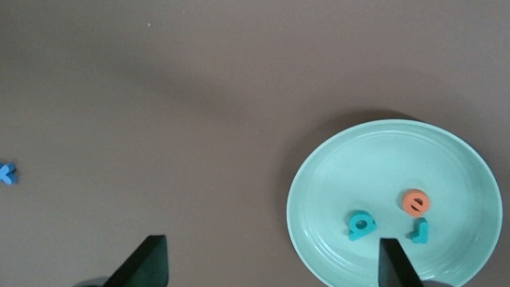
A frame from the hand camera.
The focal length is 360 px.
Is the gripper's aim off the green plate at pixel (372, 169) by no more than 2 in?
no
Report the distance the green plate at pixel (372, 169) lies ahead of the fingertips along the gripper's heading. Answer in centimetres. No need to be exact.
18 cm
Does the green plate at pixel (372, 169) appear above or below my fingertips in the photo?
above
